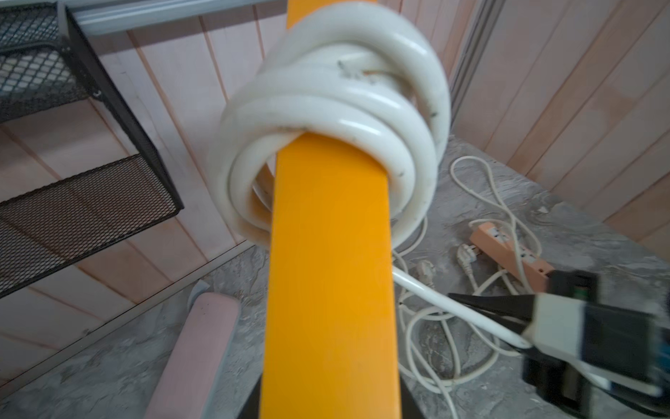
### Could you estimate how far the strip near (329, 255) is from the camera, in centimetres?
Approximately 6 centimetres.

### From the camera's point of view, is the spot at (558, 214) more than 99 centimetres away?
No.

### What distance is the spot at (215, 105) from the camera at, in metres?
Approximately 0.32 metres.

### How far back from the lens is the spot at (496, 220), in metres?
Approximately 0.49 metres.

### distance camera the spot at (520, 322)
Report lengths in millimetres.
Approximately 207 millimetres.

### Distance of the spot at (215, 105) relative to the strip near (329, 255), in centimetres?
Approximately 33 centimetres.

